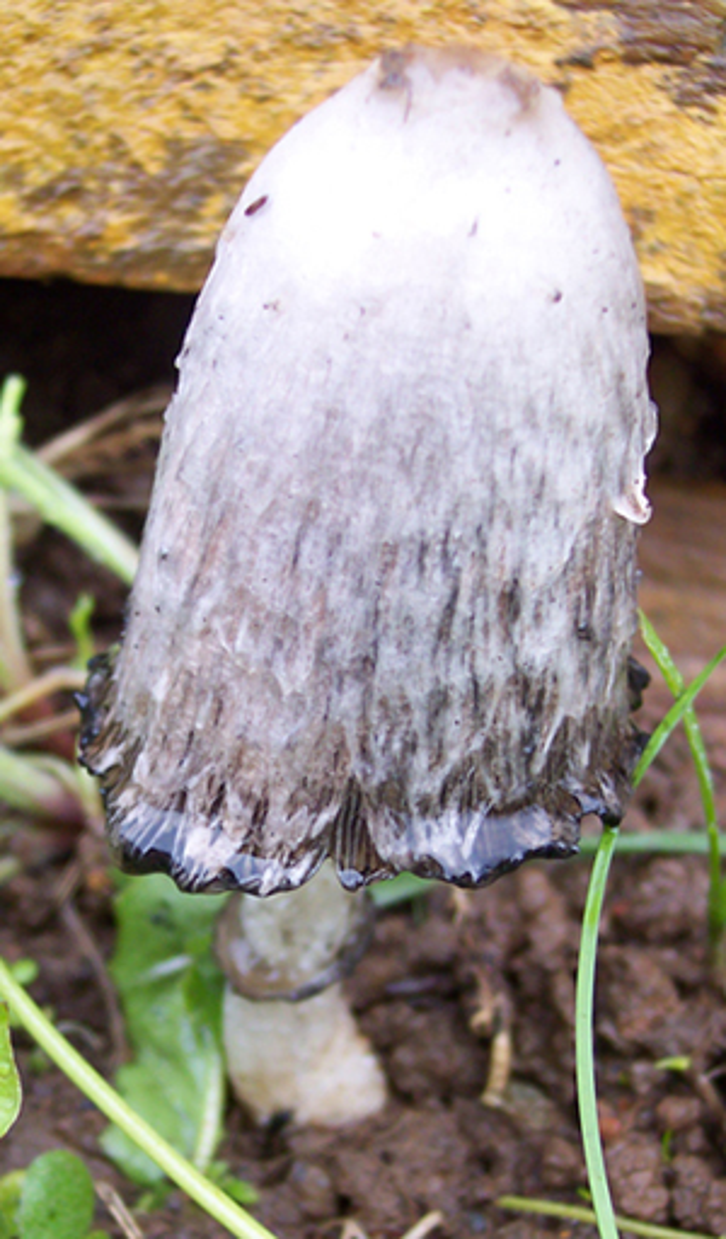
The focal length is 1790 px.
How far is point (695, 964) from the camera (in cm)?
23.7
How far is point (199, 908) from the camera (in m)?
0.244
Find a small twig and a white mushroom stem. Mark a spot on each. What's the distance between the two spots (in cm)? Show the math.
Small twig: at (100, 978), depth ≈ 25.0 cm
White mushroom stem: at (286, 1022), depth ≈ 23.2 cm
Difference in the image plane ≈ 2.7 cm
Depth difference = 25.0 − 23.2 = 1.8 cm
Distance = √(difference in the image plane² + depth difference²) = √(2.7² + 1.8²) = 3.2 cm
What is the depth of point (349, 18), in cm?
21.5
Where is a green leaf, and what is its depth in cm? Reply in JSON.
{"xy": [170, 1022], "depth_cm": 24.1}
